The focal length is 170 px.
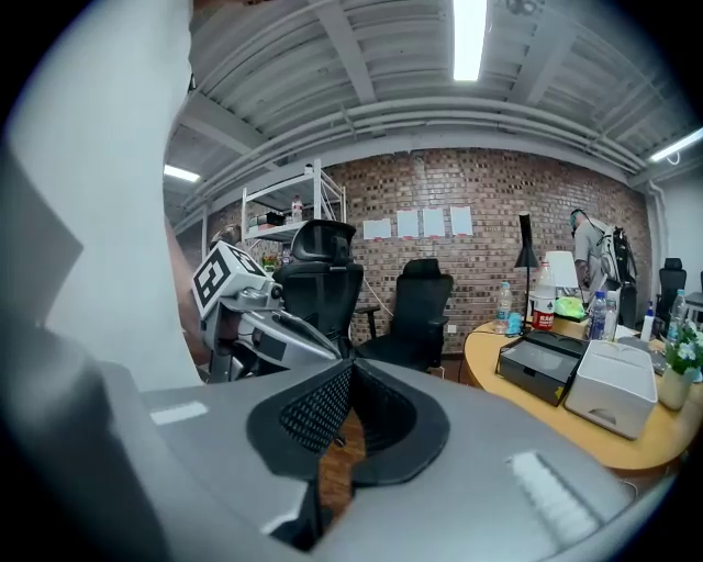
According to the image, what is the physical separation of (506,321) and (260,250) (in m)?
2.729

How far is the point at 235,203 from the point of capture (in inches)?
95.35

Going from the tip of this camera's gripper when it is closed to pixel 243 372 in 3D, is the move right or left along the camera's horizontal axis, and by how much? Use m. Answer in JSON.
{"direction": "left", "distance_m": 0.116}

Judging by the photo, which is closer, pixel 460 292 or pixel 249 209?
pixel 460 292

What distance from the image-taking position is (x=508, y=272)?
1.341 metres

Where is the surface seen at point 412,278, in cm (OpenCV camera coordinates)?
(51.9, -1.1, 142.1)

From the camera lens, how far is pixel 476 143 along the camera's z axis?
1274mm

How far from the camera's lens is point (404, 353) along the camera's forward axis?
1042 millimetres

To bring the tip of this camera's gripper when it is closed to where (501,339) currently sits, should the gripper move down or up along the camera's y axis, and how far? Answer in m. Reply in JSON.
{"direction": "down", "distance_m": 0.190}

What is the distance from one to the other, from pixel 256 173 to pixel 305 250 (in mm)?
2585

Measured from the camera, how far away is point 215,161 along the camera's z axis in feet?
5.984

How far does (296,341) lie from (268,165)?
270.5cm

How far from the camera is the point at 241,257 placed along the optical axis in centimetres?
19.1

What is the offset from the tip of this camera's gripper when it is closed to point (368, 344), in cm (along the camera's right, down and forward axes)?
(12.2, 45.2, 113.6)

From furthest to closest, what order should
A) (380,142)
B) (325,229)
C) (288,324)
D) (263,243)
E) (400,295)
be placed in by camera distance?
(263,243), (380,142), (400,295), (325,229), (288,324)

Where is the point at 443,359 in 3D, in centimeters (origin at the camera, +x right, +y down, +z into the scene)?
(99.1, 88.8, 160.8)

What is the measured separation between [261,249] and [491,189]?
299.0cm

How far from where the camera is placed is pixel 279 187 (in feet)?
4.380

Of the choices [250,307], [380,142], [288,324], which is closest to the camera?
[250,307]

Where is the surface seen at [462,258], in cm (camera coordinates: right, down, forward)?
(109.5, -21.1, 148.6)

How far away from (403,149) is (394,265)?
4.366 ft

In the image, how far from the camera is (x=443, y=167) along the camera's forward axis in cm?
144.8

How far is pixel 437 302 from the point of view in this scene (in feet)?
3.965

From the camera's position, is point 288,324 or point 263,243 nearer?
point 288,324

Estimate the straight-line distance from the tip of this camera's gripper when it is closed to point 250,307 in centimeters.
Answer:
12.1

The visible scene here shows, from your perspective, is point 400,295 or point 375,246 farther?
point 375,246

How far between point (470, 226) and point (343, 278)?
1.466m
